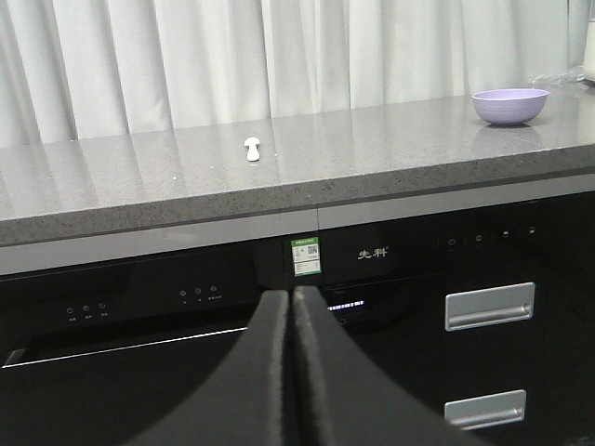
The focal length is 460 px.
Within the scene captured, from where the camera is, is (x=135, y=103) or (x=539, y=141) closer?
(x=539, y=141)

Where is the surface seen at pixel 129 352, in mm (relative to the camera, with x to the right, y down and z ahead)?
(-250, 236, 740)

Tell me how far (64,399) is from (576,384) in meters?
0.945

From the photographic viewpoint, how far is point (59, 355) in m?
0.731

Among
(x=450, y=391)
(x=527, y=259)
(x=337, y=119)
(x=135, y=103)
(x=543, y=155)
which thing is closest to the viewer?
(x=543, y=155)

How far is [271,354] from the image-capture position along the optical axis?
3.33 inches

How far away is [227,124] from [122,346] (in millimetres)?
701

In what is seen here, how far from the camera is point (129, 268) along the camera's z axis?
718mm

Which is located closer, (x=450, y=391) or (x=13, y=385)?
(x=13, y=385)

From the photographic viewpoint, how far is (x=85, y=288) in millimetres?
719

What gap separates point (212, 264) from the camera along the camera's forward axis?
0.736 m

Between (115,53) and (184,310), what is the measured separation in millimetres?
773

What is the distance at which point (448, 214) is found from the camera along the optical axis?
75.6 cm

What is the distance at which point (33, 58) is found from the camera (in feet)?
3.934

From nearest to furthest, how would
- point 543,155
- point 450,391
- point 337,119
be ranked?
point 543,155
point 450,391
point 337,119

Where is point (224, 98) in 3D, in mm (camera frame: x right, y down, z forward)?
(-171, -293, 1269)

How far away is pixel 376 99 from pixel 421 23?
0.231 m

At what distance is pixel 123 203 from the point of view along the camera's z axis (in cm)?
68.8

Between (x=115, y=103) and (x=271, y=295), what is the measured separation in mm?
1252

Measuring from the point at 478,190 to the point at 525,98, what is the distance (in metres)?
0.229

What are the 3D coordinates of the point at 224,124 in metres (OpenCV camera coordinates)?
(-0.172, -0.222, 1.273)

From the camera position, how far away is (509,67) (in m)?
1.319

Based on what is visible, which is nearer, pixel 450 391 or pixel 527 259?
pixel 527 259
